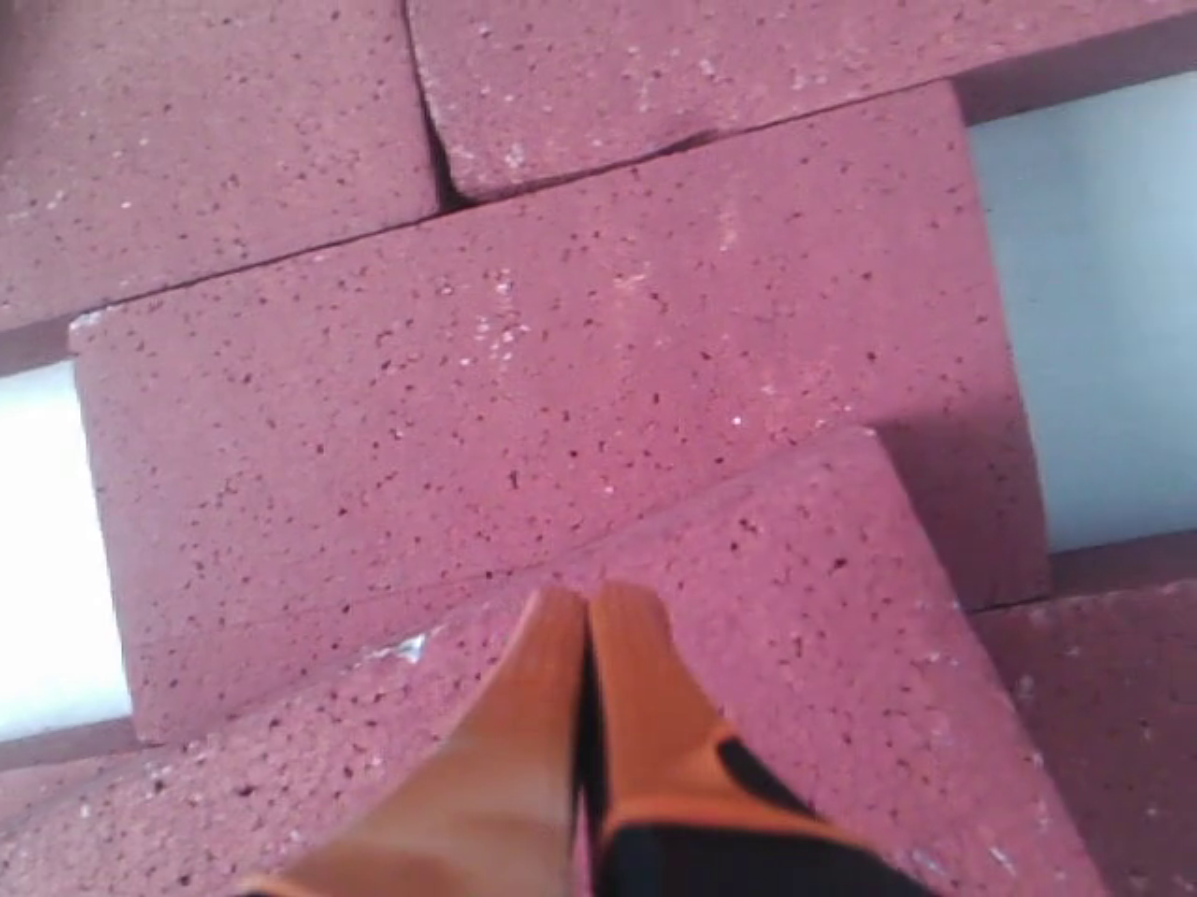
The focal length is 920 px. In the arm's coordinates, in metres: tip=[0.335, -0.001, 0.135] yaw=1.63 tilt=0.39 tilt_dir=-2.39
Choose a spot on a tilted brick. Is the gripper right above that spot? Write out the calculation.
Tilted brick: at (788, 636)
Spot straight below the gripper: (657, 567)
Error right in the picture ≈ 0.023 m
Error up in the picture ≈ -0.010 m
Picture right, in the arm's axes = (cos(yaw), sin(yaw)) = (cos(1.63), sin(1.63)) = (-0.059, 0.998)
Picture up, in the arm's axes = (-sin(yaw), cos(yaw)) = (-0.998, -0.059)
Move = error right × picture right + error up × picture up = 0.023 × (-0.059, 0.998) + (-0.010) × (-0.998, -0.059) = (0.009, 0.024) m
Target = tip + move = (0.335, -0.001) + (0.009, 0.024) = (0.344, 0.023) m
Length of the move = √(0.009² + 0.024²) = 0.026 m
Lined up (within 0.02 m)? 0.026 ≥ 0.02, so no
